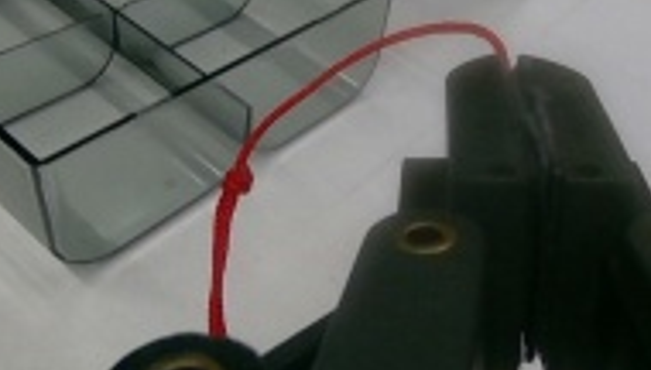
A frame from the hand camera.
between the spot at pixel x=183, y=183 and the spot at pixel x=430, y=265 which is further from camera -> spot at pixel x=183, y=183
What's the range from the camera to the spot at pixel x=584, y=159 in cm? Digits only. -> 7.8
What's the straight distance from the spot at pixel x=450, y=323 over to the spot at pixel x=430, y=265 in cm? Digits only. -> 0.8
